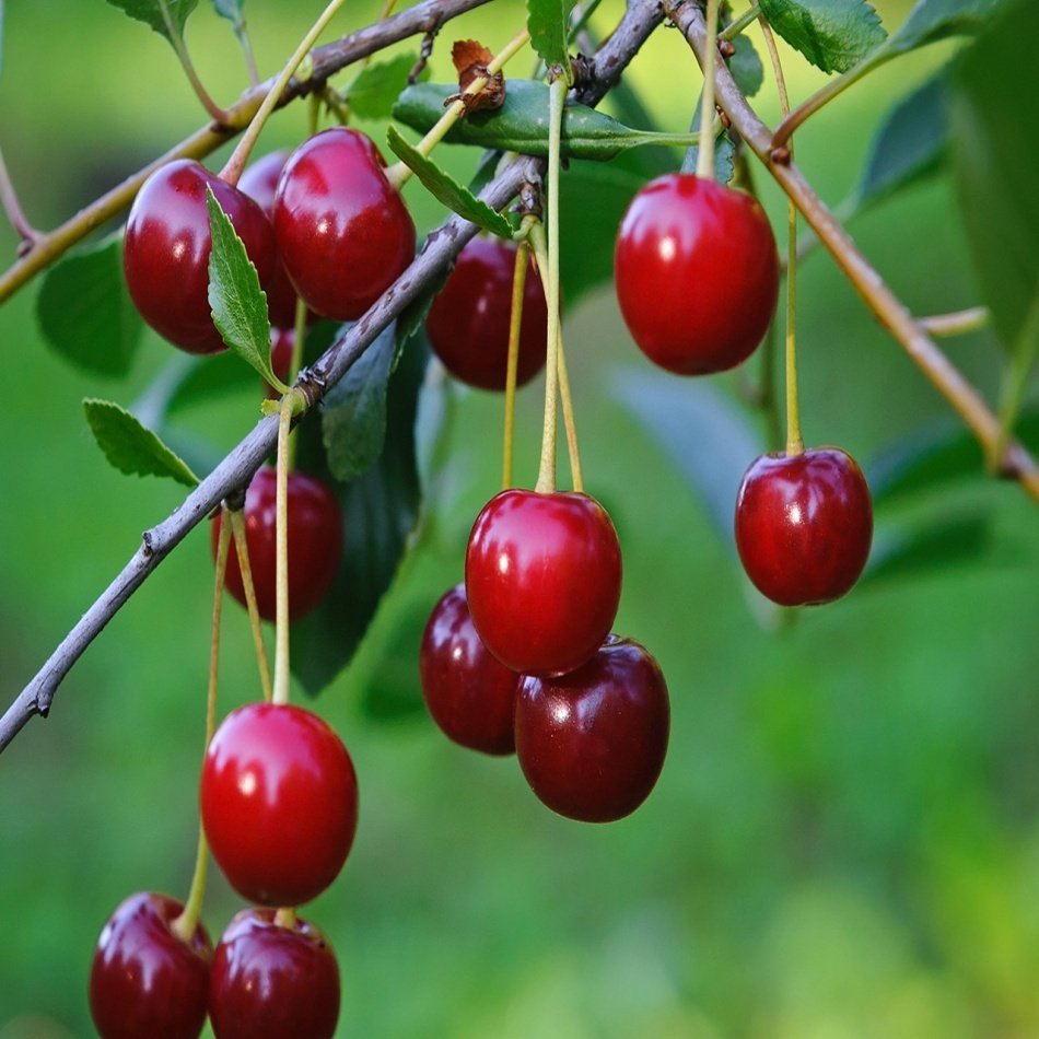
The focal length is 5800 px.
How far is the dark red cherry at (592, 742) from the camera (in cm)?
66.9
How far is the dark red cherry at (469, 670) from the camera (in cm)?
69.0
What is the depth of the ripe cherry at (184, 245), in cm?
67.4
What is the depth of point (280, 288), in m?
0.716
